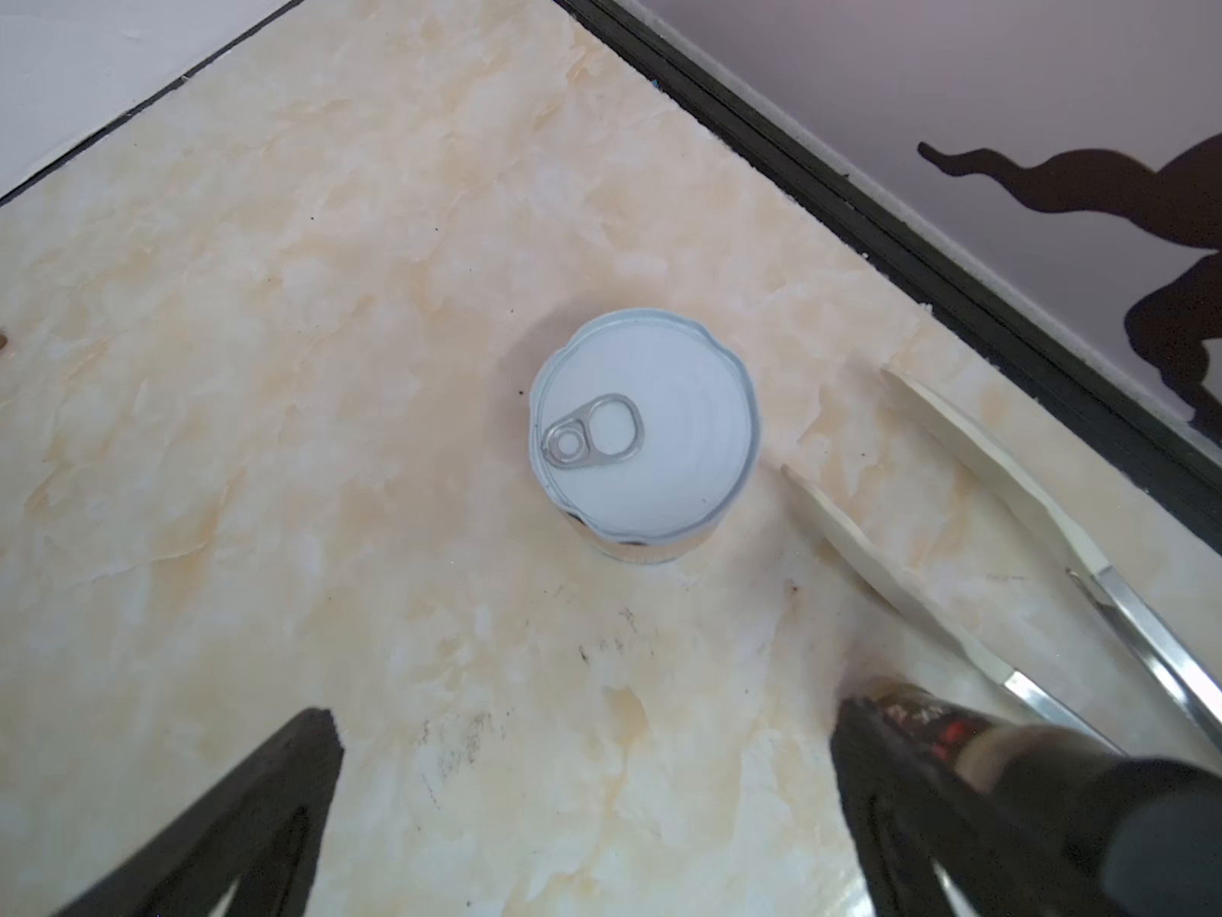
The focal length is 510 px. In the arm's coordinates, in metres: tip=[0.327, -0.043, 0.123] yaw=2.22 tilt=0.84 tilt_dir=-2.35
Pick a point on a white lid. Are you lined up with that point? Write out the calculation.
White lid: at (641, 354)
Spot straight below the gripper: (622, 681)
Offset right in the image: about 0.013 m
Offset up in the image: about 0.098 m
Image right, in the arm's axes = (cos(yaw), sin(yaw)) = (cos(2.22), sin(2.22)) = (-0.605, 0.797)
Image up, in the arm's axes = (-sin(yaw), cos(yaw)) = (-0.797, -0.605)
Move = offset right * image right + offset up * image up = 0.013 * (-0.605, 0.797) + 0.098 * (-0.797, -0.605) = (-0.086, -0.049) m
New position = tip + move = (0.327, -0.043) + (-0.086, -0.049) = (0.241, -0.092) m
Length of the move = sqrt((-0.086)^2 + (-0.049)^2) = 0.099 m
Lined up (within 0.02 m)? 0.099 >= 0.02, so no
